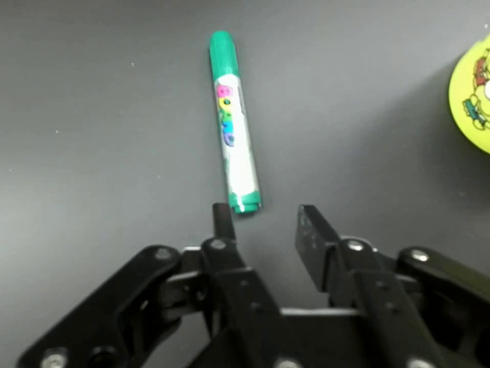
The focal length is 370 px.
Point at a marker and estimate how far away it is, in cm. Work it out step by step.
Position in the image: (245, 202)
Opposite edges: (220, 30), (246, 212)
Size in pixels = sqrt((246 - 220)**2 + (212 - 30)**2) = 184 px
True size ~ 12.2 cm
Distance from the camera = focal length * true size / size in pixels = 370 * 12.2 / 184 = 24.5 cm
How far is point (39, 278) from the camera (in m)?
0.255
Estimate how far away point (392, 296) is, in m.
0.093
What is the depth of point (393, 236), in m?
0.234
